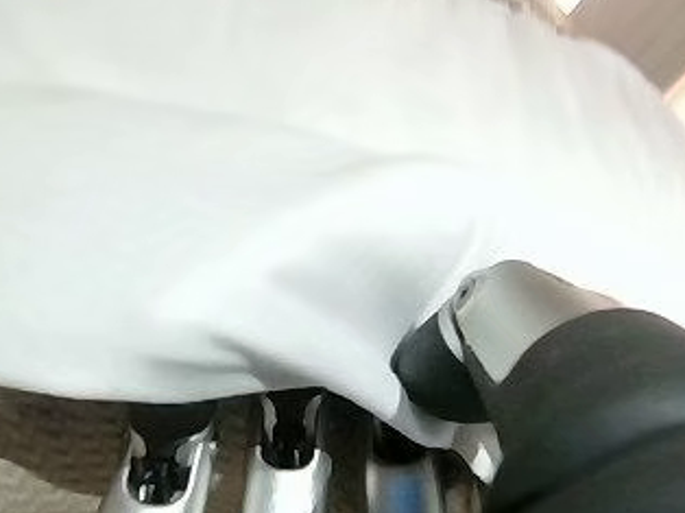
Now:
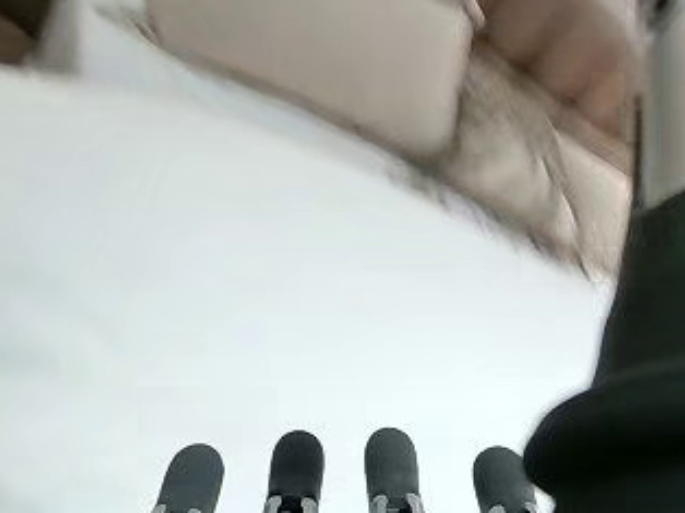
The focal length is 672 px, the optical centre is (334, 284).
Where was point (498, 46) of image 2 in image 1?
out of view
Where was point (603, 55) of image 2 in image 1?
out of view
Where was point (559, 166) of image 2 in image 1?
out of view
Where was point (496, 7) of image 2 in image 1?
out of view
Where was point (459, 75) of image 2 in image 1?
out of view
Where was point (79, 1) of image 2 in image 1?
out of view
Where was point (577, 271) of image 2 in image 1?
out of view
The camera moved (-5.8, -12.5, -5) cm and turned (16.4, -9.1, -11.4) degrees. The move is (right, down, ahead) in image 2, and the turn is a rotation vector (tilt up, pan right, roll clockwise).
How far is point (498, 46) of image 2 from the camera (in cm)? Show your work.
In image 1: out of view, so can't triangulate
Estimated depth ≈ 156.6 cm
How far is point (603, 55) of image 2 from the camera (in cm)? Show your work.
In image 1: out of view, so can't triangulate
Estimated depth ≈ 167.2 cm
